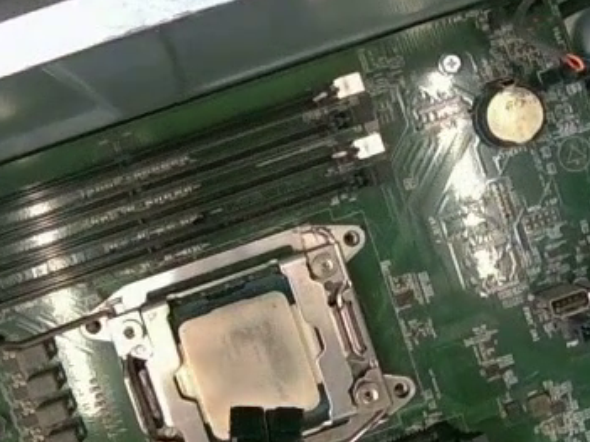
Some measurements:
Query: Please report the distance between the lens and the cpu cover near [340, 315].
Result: approx. 23.1 cm
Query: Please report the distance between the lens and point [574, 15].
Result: approx. 25.8 cm
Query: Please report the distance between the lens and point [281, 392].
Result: approx. 22.8 cm
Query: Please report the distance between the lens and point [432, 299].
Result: approx. 24.1 cm
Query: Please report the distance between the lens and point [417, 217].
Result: approx. 23.8 cm
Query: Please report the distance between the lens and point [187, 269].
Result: approx. 22.7 cm
